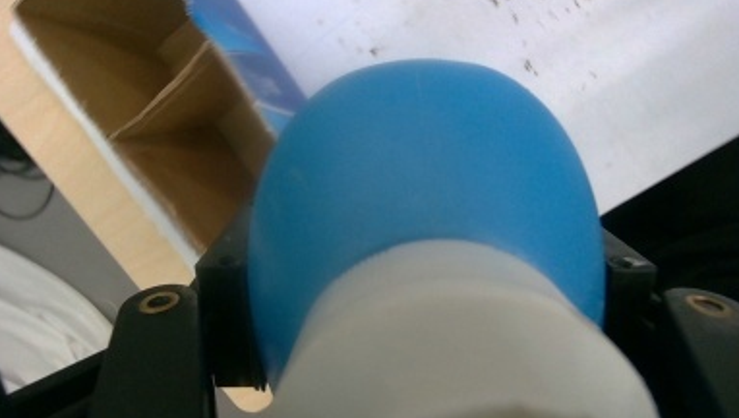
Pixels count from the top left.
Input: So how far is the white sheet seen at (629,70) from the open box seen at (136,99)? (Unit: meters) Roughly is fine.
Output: ~0.43 m
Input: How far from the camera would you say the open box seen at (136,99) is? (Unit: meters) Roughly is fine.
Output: ~0.33 m
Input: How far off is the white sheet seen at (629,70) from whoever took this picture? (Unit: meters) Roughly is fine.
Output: ~0.39 m
